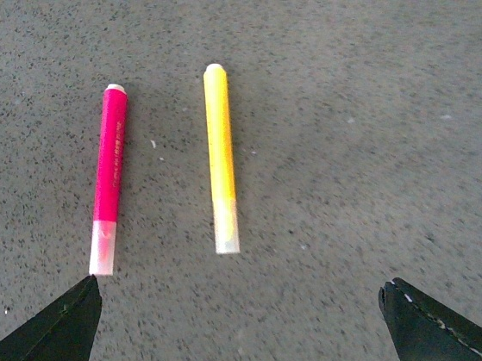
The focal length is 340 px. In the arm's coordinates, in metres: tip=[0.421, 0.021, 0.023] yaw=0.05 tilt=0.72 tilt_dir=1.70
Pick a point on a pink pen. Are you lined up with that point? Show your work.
Pink pen: at (115, 98)
Going straight down, the gripper lands at: (230, 282)
Gap right in the image ≈ -0.079 m
Gap up in the image ≈ 0.122 m
Image right, in the arm's axes = (cos(yaw), sin(yaw)) = (cos(0.05), sin(0.05)) = (0.999, 0.050)
Image up, in the arm's axes = (-sin(yaw), cos(yaw)) = (-0.050, 0.999)
Move = gap right · image right + gap up · image up = -0.079 · (0.999, 0.050) + 0.122 · (-0.050, 0.999) = (-0.085, 0.118) m
Goal = tip + move = (0.421, 0.021) + (-0.085, 0.118) = (0.336, 0.139) m
Distance to move = √((-0.085)² + 0.118²) = 0.145 m
Lined up (within 0.02 m)? 0.145 ≥ 0.02, so no
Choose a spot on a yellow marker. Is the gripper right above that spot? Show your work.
Yellow marker: at (224, 200)
Going straight down, the gripper lands at: (230, 282)
Gap right in the image ≈ -0.004 m
Gap up in the image ≈ 0.051 m
Image right, in the arm's axes = (cos(yaw), sin(yaw)) = (cos(0.05), sin(0.05)) = (0.999, 0.050)
Image up, in the arm's axes = (-sin(yaw), cos(yaw)) = (-0.050, 0.999)
Move = gap right · image right + gap up · image up = -0.004 · (0.999, 0.050) + 0.051 · (-0.050, 0.999) = (-0.007, 0.051) m
Goal = tip + move = (0.421, 0.021) + (-0.007, 0.051) = (0.414, 0.072) m
Distance to move = √((-0.007)² + 0.051²) = 0.051 m
Lined up (within 0.02 m)? 0.051 ≥ 0.02, so no
